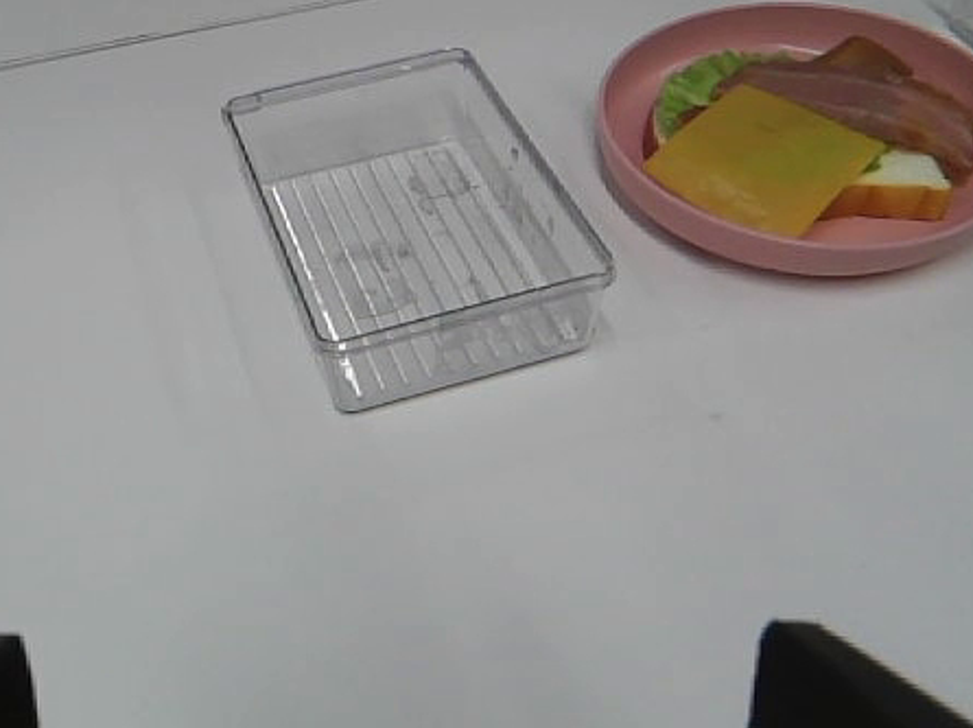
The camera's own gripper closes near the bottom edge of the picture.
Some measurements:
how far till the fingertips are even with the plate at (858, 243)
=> Roughly 38.7 cm ahead of the tips.
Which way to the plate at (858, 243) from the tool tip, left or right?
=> Going by the photo, right.
